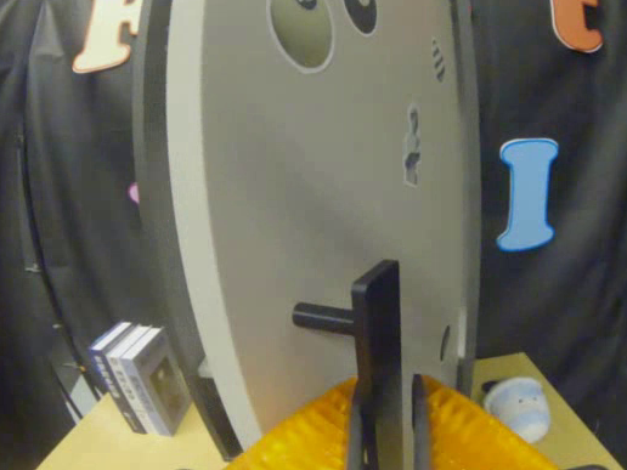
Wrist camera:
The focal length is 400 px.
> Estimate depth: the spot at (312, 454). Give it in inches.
3.5 in.
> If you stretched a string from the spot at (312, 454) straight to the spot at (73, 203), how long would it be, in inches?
35.7 in.
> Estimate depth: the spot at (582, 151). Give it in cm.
71.2 cm.
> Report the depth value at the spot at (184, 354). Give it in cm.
46.2 cm.
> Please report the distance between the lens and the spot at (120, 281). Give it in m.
0.831 m.
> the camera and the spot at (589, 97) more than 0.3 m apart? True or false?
True.
